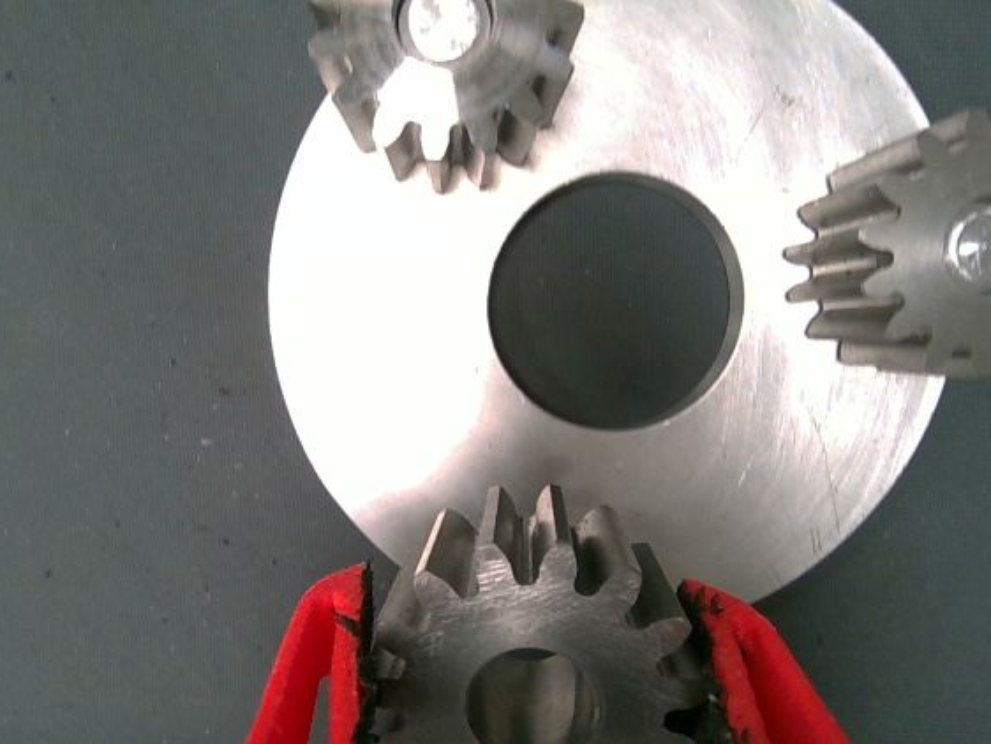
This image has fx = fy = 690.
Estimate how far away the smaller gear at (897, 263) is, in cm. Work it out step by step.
True size: about 3.9 cm
Edges: (897, 143), (897, 371)
Size in the image = 371 - 143 = 228 px
Depth = focal length * true size / size in the image = 690 * 3.9 / 228 = 11.8 cm
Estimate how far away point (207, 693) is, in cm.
15.8
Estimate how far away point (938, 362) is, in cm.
11.4
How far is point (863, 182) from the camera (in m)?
0.117
